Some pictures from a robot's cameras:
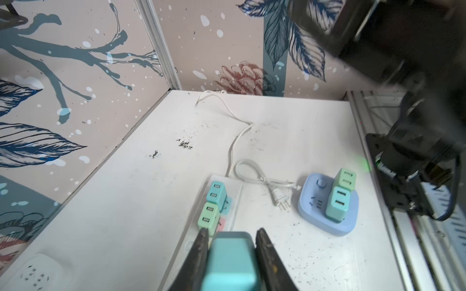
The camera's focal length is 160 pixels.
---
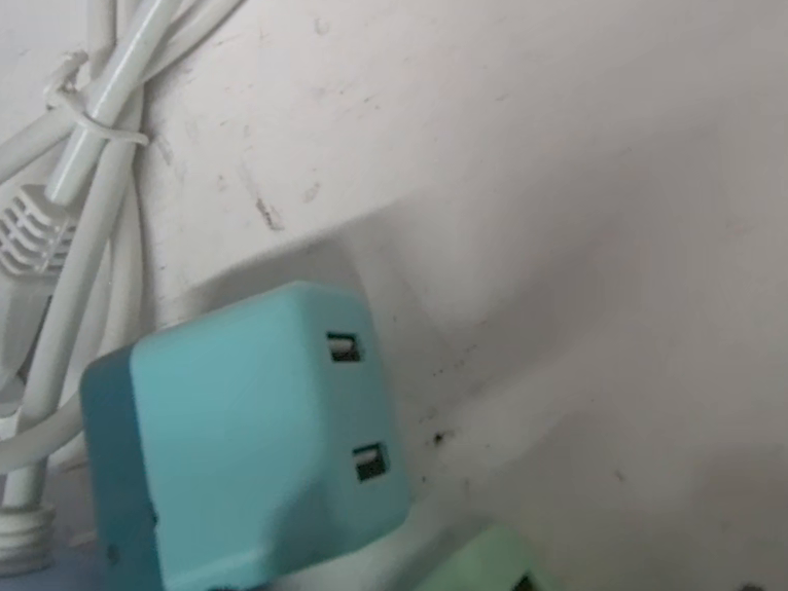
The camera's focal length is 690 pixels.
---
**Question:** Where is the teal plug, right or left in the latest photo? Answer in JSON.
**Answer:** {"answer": "left"}

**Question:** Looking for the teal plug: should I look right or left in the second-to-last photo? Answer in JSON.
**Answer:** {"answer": "right"}

